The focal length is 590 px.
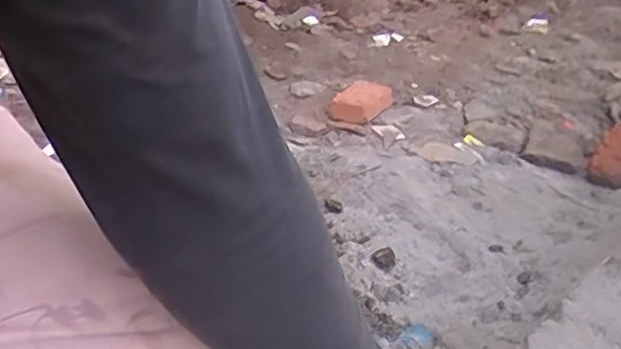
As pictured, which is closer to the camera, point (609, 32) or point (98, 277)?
point (98, 277)

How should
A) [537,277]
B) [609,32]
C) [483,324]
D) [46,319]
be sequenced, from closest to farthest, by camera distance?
[46,319]
[483,324]
[537,277]
[609,32]

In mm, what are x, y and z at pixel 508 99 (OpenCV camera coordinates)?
(444, -169, 1326)

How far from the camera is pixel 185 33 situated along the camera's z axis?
0.231 metres

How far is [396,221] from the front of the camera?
917 millimetres

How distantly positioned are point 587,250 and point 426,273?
0.253m

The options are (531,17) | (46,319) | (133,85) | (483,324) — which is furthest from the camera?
(531,17)

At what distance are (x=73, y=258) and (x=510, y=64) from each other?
1.345 meters

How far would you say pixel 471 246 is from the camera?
0.870 metres

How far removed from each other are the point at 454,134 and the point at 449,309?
1.635 ft

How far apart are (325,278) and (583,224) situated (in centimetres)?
74.4

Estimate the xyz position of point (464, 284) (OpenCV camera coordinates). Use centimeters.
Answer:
(21.2, 15.1, 81.2)

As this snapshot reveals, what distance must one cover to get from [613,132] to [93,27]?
1.157m

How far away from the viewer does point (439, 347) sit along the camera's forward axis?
0.665 metres

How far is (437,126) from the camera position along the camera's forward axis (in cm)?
119.4

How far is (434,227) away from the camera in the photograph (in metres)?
0.880

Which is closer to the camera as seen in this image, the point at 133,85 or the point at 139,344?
the point at 133,85

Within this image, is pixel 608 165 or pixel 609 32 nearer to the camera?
pixel 608 165

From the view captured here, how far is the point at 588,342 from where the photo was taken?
1.764ft

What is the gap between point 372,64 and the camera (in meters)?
1.454

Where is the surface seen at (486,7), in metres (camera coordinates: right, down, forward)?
(0.527, -0.499, 1.768)

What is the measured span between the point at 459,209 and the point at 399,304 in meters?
0.249

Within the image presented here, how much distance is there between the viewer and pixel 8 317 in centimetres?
32.7
